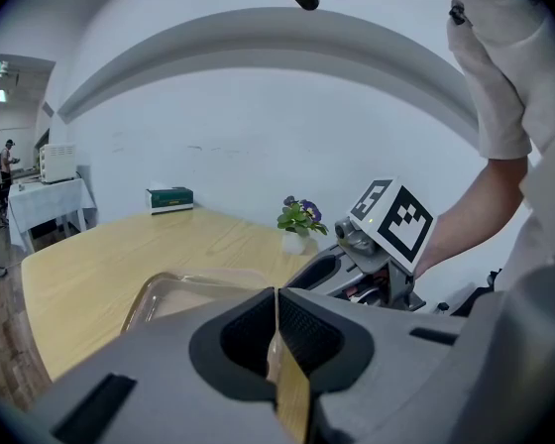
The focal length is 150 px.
Need the closer of pixel (306,97) and pixel (186,242) to the camera. Answer: pixel (186,242)
Say the depth of pixel (340,131). Answer: 44.4 cm
How far is pixel (306,97) away from pixel (141,267)? Answer: 66.7 cm
Camera-to-pixel (141,267) range? Answer: 22.4 cm
